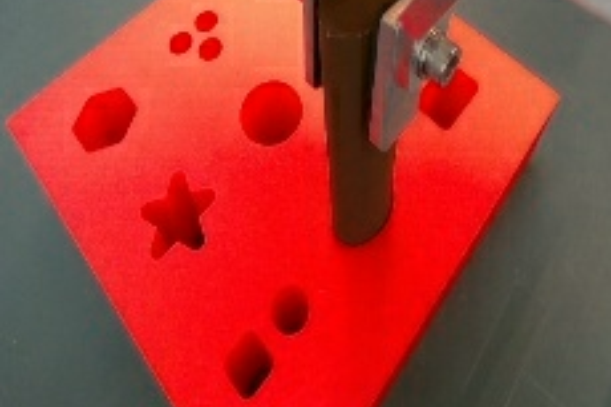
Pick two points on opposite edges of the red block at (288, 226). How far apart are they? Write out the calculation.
Physical size ~ 23.5 cm
Opposite edges: (57, 81), (430, 316)
Apparent size = sqrt((430 - 57)**2 + (316 - 81)**2) = 441 px
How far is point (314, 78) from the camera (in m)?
0.148
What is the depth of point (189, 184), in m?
0.216
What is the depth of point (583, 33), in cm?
32.6
